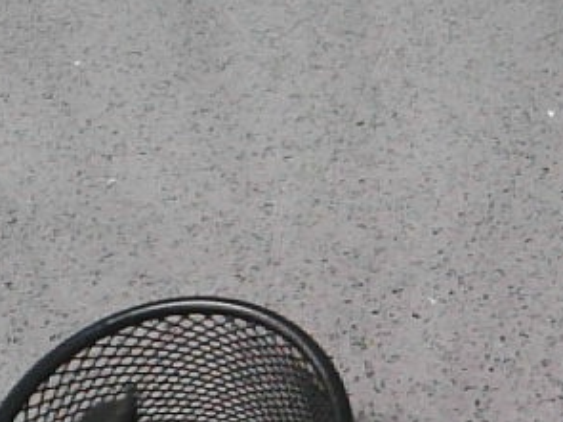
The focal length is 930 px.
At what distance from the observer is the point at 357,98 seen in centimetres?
45.1

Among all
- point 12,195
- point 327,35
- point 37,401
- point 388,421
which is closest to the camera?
point 37,401

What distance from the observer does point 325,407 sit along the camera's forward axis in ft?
0.764

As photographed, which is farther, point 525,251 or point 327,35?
point 327,35

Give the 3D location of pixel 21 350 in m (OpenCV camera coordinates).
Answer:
(-0.100, 0.054, 0.377)

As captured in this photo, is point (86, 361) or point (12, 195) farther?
point (12, 195)

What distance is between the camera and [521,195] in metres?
0.389

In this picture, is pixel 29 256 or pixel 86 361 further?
pixel 29 256

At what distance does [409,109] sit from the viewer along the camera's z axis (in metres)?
0.438

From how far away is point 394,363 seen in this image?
1.125 feet

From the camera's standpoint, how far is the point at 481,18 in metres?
0.478

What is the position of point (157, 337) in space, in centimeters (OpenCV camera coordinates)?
(-3.3, 3.4, 25.7)

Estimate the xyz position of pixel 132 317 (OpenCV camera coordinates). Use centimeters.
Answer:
(-3.9, 2.8, 25.2)

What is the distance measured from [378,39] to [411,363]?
20.1 centimetres

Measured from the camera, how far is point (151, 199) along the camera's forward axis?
424 millimetres

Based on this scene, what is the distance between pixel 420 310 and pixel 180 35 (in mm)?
228

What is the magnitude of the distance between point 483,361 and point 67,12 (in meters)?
0.325

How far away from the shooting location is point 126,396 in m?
0.265

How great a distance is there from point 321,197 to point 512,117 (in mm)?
98

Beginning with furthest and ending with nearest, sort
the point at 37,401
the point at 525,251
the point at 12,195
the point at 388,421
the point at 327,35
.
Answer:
the point at 327,35
the point at 12,195
the point at 525,251
the point at 388,421
the point at 37,401

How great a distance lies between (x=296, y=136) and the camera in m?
0.438

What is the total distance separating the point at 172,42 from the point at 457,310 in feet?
0.767

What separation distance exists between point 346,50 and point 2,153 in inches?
6.84
